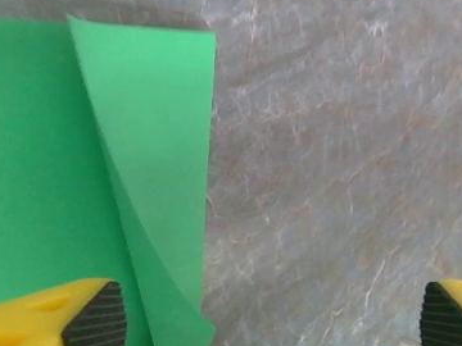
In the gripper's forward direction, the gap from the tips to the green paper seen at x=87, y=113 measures 3.5 in.
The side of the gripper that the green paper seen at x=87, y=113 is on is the left.
